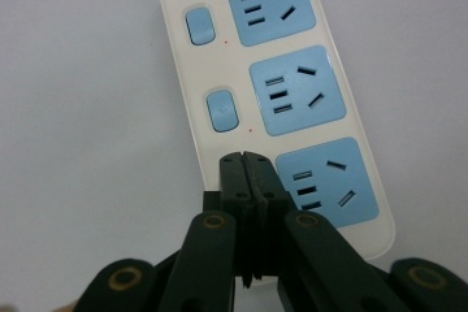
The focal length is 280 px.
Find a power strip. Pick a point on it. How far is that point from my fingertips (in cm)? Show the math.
Where the fingertips would meet: at (243, 174), depth: about 11.4 cm
Power strip: at (271, 104), depth: about 12.2 cm
Forward = object depth - fingertip depth = 12.2 - 11.4 = 0.8 cm
Right of the fingertips: about 1.3 cm
Down from the fingertips: about -3.0 cm
Distance = sqrt(forward^2 + right^2 + down^2) = sqrt(0.8^2 + 1.3^2 + (-3.0)^2) = 3.4 cm
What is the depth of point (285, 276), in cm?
7.4
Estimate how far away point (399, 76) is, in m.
0.146
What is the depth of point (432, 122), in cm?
14.1
